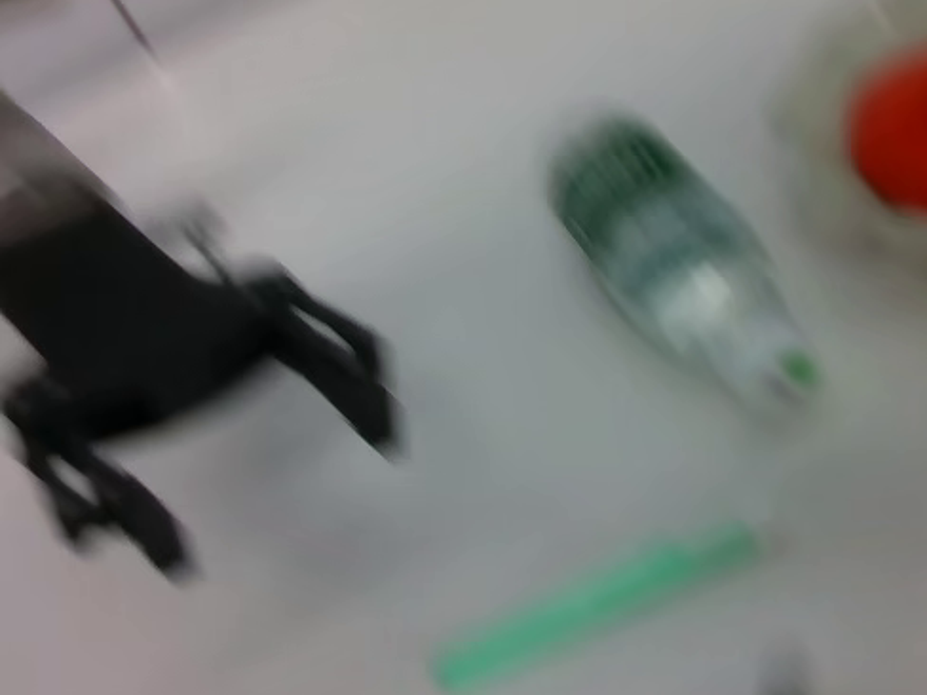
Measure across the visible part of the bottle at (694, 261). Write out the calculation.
Physical size: about 5.8 cm
Endpoints: (628, 318), (742, 221)
Size in the image = sqrt((742 - 628)^2 + (318 - 221)^2) = 150 px
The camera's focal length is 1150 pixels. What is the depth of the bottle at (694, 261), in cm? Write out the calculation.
Depth = focal length * physical size / size in the image = 1150 * 5.8 / 150 = 44.5 cm
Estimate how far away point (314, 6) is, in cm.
78.6
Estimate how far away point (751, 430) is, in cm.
42.3
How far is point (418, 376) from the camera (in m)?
0.493
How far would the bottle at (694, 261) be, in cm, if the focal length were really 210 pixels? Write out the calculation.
Depth = focal length * physical size / size in the image = 210 * 5.8 / 150 = 8.1 cm
